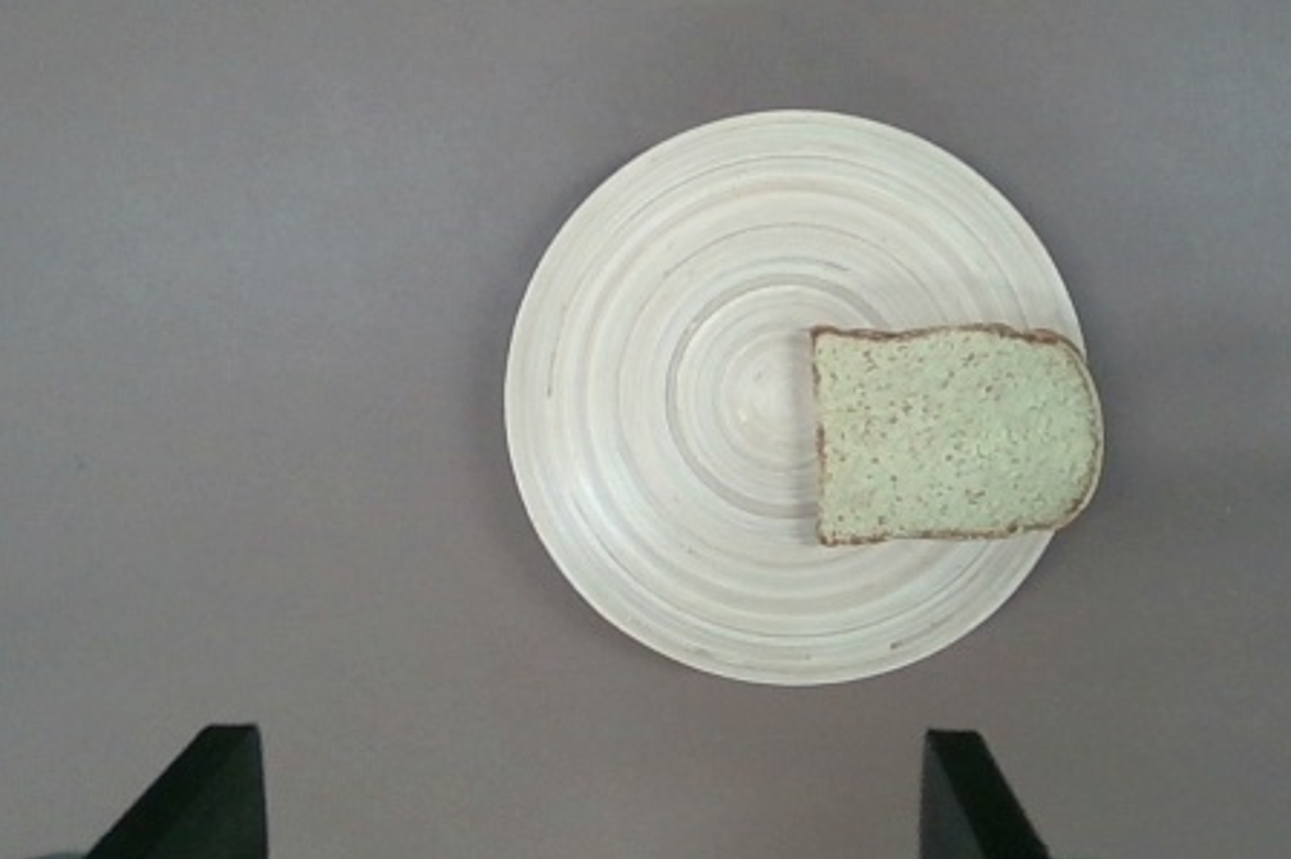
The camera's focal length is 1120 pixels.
When the bread is moved to the plate near (779, 223), is the motion up or down in the image?
Up
Considering the gripper fingers open to 100mm, is the bread too wide to fit between them? Answer yes or no.
Yes
which way must the bread travel sideways to end up centred in the photo?
Left
